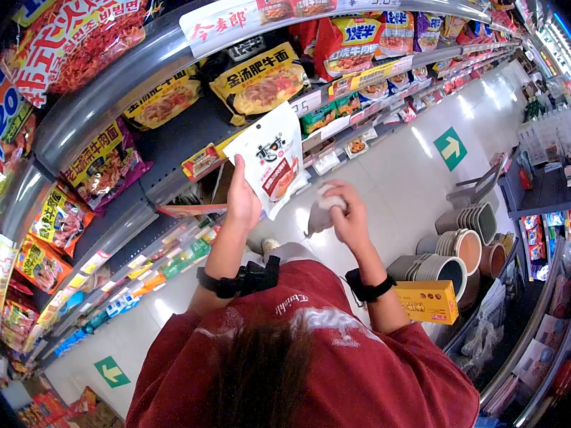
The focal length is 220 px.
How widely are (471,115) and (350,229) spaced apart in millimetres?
2397

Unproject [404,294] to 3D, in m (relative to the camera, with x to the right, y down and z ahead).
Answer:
(0.586, 0.394, 0.912)

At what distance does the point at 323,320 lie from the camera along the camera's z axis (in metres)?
0.239

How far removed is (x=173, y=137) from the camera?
342 millimetres

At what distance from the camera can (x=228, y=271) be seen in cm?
31.5

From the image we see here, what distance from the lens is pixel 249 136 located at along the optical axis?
303 mm

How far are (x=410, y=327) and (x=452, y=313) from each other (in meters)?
0.666

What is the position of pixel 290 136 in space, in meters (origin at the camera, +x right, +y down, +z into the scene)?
(0.008, -0.125, 0.337)

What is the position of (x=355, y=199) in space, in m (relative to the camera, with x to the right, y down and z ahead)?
(0.117, -0.024, 0.352)

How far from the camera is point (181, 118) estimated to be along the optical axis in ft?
1.127

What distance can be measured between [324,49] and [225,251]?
37.6cm

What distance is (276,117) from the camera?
0.311 m

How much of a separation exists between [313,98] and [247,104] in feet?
0.462

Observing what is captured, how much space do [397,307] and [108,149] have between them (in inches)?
22.86

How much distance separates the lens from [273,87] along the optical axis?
32.4 cm

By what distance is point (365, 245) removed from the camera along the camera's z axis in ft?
1.172

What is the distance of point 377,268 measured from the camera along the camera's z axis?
354mm
